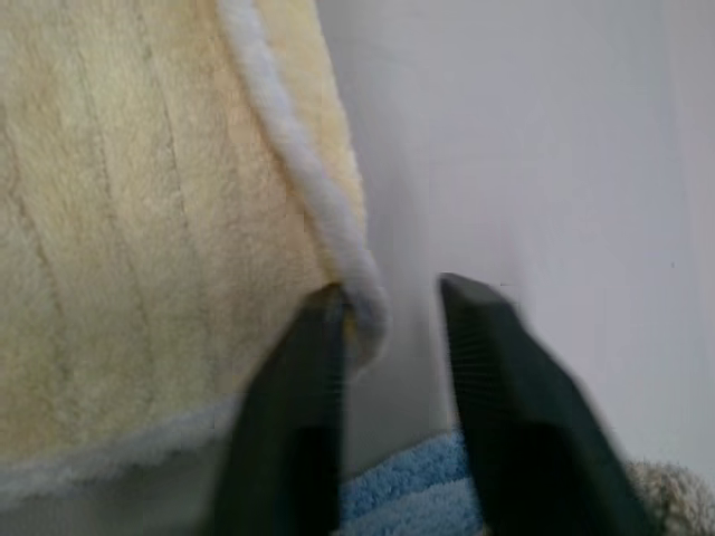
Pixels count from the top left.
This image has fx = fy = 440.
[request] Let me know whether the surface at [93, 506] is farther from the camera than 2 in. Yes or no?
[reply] yes
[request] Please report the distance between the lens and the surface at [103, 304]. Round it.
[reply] 3 in
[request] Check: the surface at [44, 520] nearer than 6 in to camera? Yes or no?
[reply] yes
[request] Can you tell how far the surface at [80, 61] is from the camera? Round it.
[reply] 3 in
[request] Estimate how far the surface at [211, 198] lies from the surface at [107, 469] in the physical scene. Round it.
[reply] 2 in
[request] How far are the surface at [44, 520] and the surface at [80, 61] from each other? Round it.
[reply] 3 in
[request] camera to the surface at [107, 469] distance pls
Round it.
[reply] 3 in
